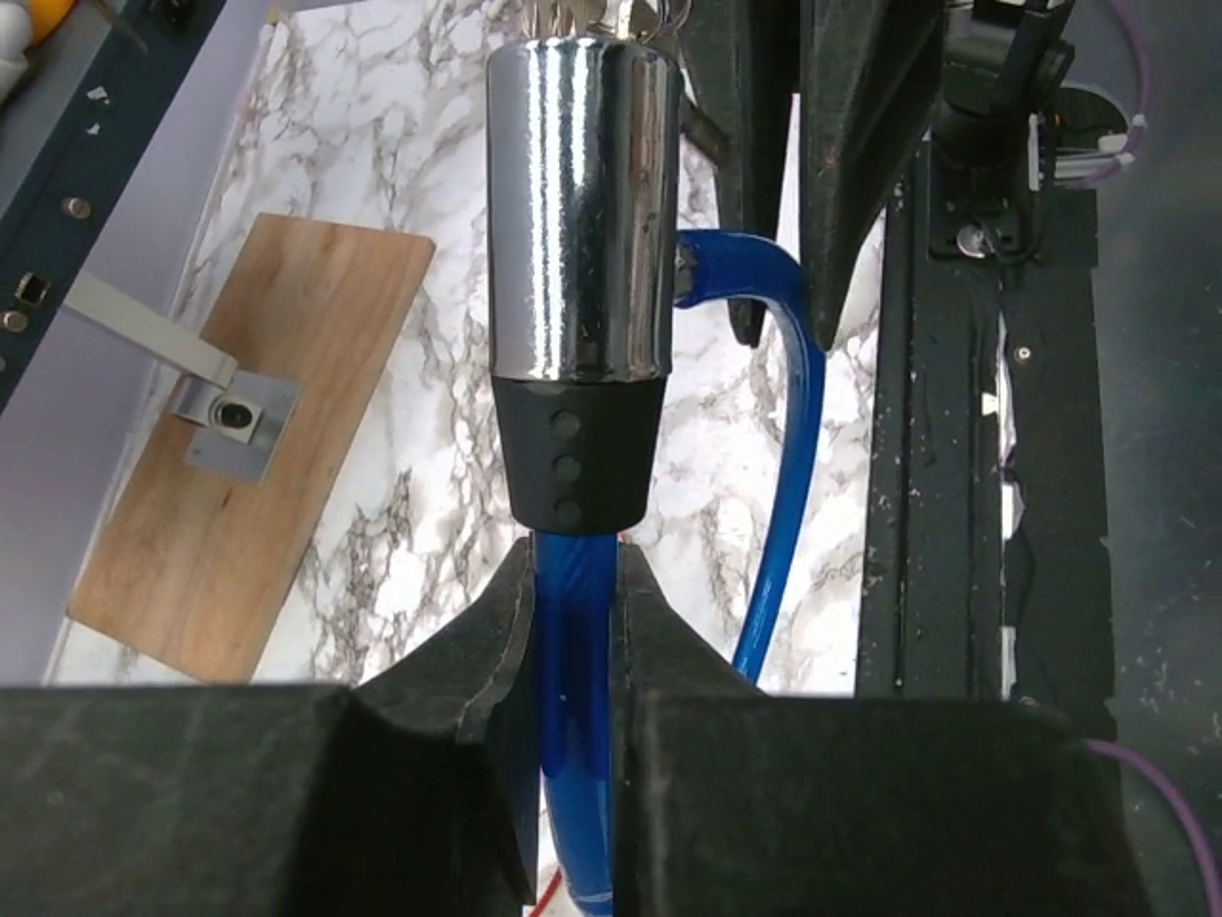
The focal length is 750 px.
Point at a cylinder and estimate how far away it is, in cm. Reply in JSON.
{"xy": [583, 109], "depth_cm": 8.4}
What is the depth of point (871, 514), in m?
0.530
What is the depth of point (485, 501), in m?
0.616
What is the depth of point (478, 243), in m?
0.700
